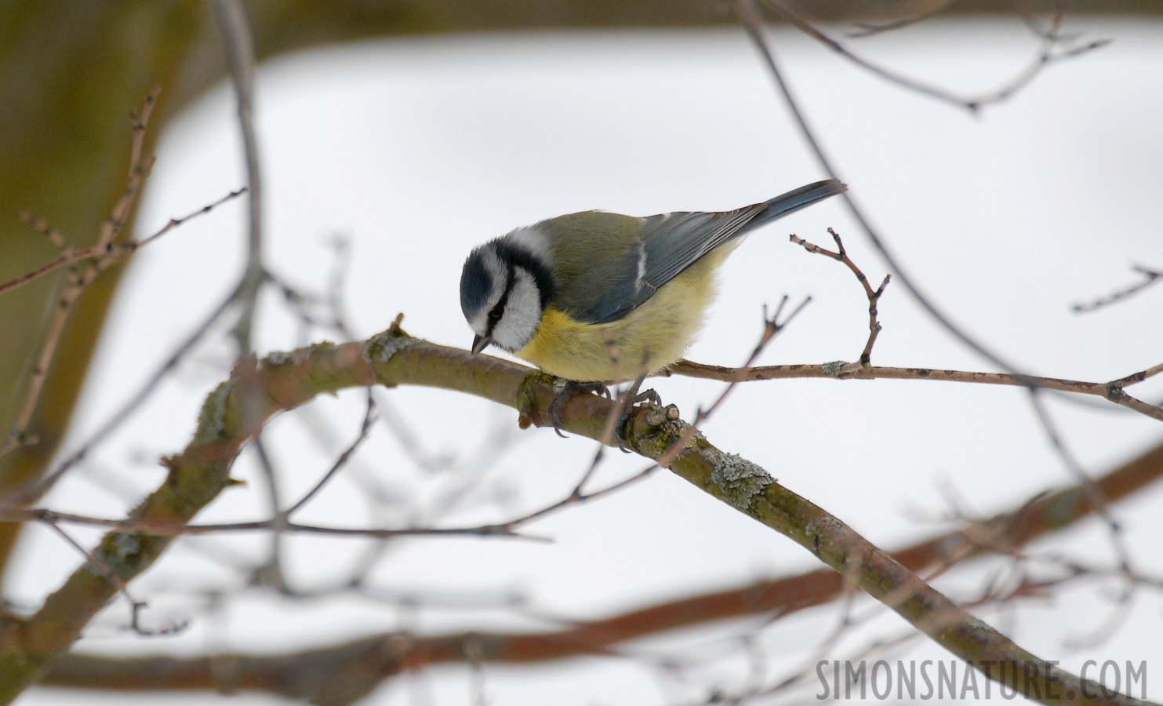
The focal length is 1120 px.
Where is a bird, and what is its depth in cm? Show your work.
Position in the image: (607, 284)
Edge pixels: (471, 325), (844, 190)
Apparent size = sqrt((844 - 471)**2 + (325 - 190)**2) = 397 px
Real size ~ 11.2 cm
Distance from the camera = focal length * real size / apparent size = 1120 * 11.2 / 397 = 31.6 cm
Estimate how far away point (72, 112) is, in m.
0.395
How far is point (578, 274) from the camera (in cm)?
31.9
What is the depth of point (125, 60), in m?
0.388
